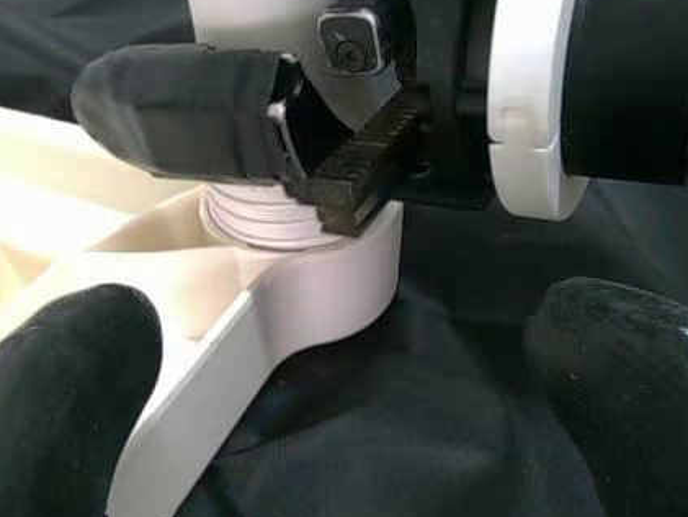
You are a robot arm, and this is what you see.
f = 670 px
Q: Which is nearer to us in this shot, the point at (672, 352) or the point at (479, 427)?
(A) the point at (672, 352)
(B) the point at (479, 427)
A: A
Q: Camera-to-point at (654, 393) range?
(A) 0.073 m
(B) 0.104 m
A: A
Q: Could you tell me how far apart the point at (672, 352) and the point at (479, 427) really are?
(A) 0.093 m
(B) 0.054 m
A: A
